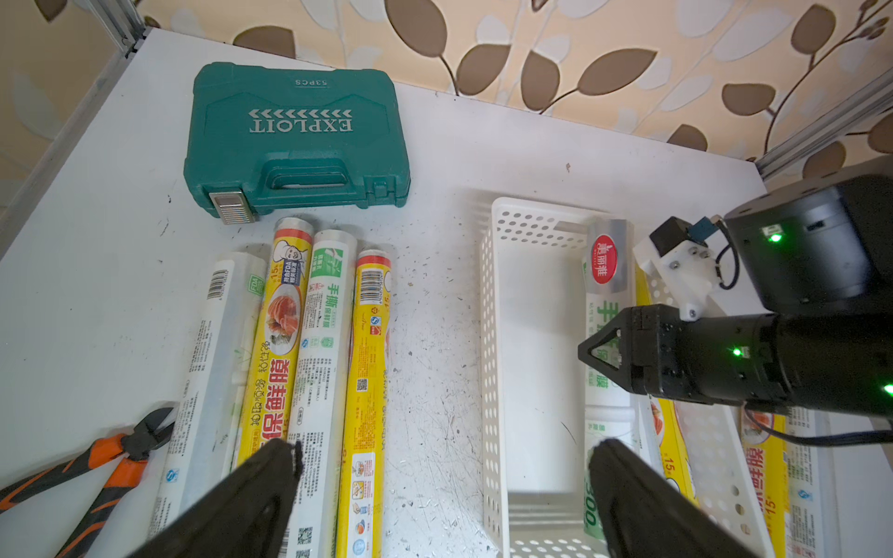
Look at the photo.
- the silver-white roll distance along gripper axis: 9.0 inches
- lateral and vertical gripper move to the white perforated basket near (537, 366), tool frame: 4.5 inches right, then 6.9 inches down
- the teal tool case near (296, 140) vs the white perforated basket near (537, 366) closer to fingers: the white perforated basket
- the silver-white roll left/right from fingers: 6.5 inches right
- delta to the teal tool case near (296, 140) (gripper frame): 7.0 inches left, then 2.3 inches up, then 13.3 inches forward
